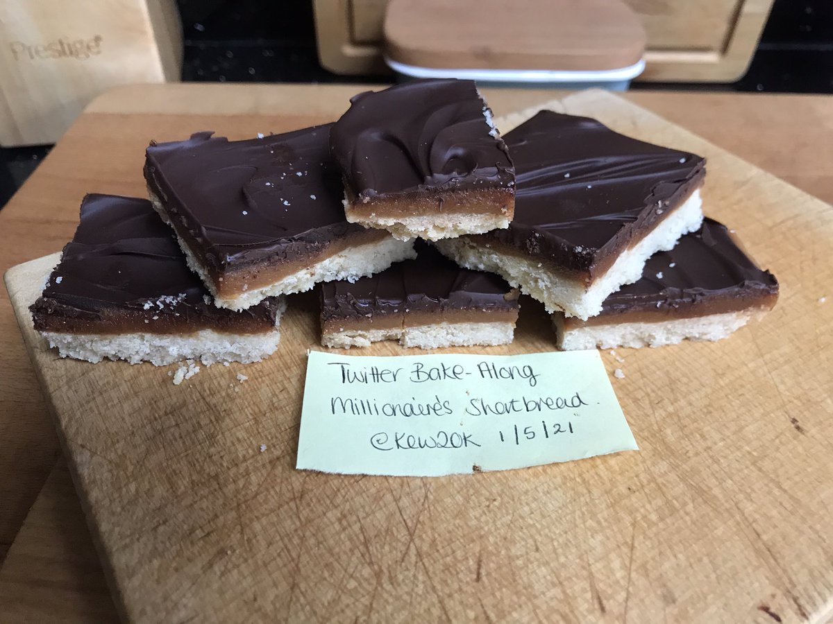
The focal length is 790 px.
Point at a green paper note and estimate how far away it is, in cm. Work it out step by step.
Location: (457, 412)
Edge pixels: (301, 417), (619, 408)
Size in pixels = sqrt((619 - 301)^2 + (417 - 408)^2) = 318 px
True size: about 7.5 cm
Depth = focal length * true size / size in pixels = 790 * 7.5 / 318 = 18.6 cm
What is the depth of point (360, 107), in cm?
19.9
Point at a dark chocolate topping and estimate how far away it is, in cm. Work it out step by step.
Location: (130, 273)
Edge pixels: (62, 256), (275, 313)
Size in pixels = sqrt((275 - 62)^2 + (313 - 256)^2) = 220 px
True size: about 5.2 cm
Depth = focal length * true size / size in pixels = 790 * 5.2 / 220 = 18.7 cm
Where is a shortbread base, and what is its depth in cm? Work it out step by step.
Location: (572, 286)
Edge pixels: (445, 254), (700, 224)
Size in pixels = sqrt((700 - 445)^2 + (254 - 224)^2) = 257 px
True size: about 6.4 cm
Depth = focal length * true size / size in pixels = 790 * 6.4 / 257 = 19.7 cm
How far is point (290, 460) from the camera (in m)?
0.177
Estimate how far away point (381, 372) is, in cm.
19.4
